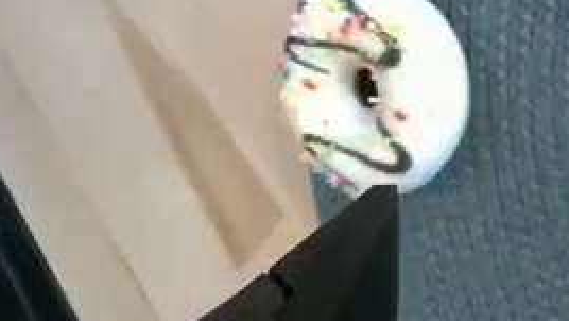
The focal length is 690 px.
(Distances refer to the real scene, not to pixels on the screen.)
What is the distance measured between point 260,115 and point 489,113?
0.083 meters

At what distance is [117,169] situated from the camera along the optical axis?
11.03 inches

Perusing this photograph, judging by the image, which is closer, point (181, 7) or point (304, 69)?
point (304, 69)

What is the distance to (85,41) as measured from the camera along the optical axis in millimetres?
280

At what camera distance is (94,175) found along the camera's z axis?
295mm

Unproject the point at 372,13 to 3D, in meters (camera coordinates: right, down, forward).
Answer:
(0.021, -0.036, 0.165)

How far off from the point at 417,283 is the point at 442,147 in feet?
0.126

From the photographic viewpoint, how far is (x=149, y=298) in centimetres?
28.0

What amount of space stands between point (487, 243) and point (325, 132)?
5.1cm

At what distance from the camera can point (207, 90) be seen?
9.08 inches

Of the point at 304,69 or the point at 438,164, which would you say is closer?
the point at 438,164

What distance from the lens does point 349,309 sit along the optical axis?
0.231ft

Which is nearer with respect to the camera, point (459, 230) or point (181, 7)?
point (459, 230)

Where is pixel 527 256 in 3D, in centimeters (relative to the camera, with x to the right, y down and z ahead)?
(5.4, 2.2, 15.1)

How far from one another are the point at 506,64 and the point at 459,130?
0.79 inches

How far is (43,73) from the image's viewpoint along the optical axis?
31.0 centimetres

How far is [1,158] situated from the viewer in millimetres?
356

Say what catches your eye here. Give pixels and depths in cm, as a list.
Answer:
- white donut (372, 86): 17.4 cm
